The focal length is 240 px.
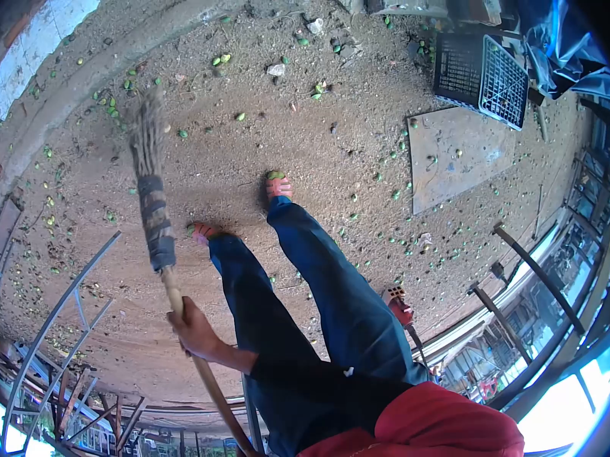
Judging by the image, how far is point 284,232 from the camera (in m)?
0.772

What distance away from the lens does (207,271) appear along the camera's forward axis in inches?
41.99

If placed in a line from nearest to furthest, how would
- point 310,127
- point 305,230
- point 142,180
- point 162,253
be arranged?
point 162,253
point 142,180
point 305,230
point 310,127

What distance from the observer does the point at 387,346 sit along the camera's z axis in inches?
16.56

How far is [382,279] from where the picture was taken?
4.719ft

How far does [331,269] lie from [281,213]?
0.347 metres

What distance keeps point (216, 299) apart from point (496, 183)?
2.039m

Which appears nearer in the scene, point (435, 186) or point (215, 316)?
point (435, 186)

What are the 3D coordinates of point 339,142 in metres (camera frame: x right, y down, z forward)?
(0.141, -0.339, 0.879)

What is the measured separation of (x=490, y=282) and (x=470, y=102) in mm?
2852

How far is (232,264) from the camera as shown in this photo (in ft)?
2.640

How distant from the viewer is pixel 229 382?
1953 millimetres

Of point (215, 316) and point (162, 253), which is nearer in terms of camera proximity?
point (162, 253)

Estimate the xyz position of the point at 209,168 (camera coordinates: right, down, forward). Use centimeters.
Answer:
(-35.1, -22.4, 80.2)

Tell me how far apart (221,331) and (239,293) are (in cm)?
91.1

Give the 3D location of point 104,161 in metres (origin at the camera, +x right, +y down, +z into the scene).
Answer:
(-0.767, -0.265, 0.630)

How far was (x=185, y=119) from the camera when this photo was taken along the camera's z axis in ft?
2.212

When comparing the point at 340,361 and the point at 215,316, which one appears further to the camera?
the point at 215,316

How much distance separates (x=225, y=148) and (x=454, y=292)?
2.392 metres

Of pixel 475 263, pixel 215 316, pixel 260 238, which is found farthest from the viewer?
pixel 475 263

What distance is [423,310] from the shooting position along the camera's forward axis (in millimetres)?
1944

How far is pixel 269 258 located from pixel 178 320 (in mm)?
773

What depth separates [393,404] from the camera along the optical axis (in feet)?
0.695
